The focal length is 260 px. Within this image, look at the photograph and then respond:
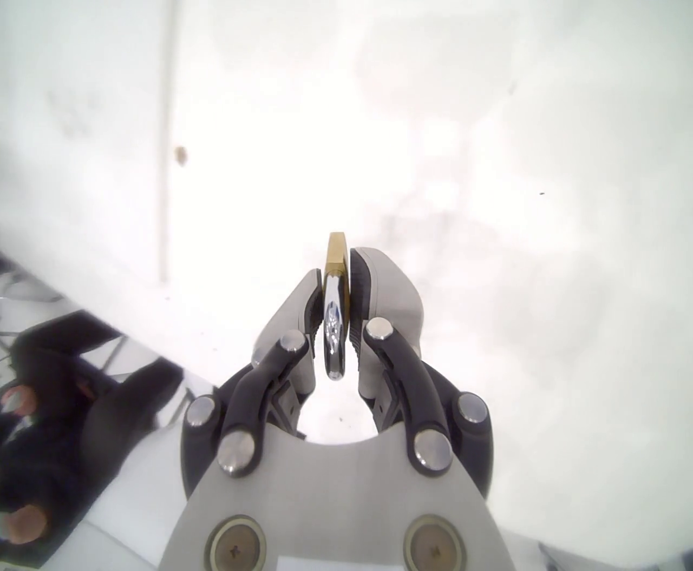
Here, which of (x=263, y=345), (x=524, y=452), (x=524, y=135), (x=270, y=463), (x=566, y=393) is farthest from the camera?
(x=524, y=452)

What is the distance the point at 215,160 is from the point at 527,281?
21.4 centimetres

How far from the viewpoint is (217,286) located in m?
0.228

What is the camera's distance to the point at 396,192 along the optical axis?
0.491 feet

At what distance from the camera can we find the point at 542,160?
12.2 centimetres

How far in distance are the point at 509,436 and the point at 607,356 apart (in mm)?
97

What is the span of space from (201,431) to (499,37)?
0.186m

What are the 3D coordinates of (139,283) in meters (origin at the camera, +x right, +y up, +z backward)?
(-0.210, -0.007, -0.262)

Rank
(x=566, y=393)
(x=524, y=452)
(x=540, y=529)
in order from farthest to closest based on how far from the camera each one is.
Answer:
(x=540, y=529) → (x=524, y=452) → (x=566, y=393)

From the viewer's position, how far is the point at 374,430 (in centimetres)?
24.3

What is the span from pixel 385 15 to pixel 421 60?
2.7cm

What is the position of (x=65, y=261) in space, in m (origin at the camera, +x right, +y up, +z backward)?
(-0.336, 0.018, -0.293)

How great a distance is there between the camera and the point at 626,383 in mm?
152

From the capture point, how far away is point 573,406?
171 mm

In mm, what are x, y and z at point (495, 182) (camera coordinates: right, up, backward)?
(79, 49, -132)

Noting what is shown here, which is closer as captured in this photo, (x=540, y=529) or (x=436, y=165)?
(x=436, y=165)

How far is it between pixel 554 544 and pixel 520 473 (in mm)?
139

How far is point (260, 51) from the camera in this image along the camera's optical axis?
13.8 centimetres

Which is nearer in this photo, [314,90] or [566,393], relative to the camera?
[314,90]

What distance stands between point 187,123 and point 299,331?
0.170m

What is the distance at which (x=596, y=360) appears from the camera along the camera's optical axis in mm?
153

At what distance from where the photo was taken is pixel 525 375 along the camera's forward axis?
173mm

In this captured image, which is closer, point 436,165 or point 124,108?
point 436,165
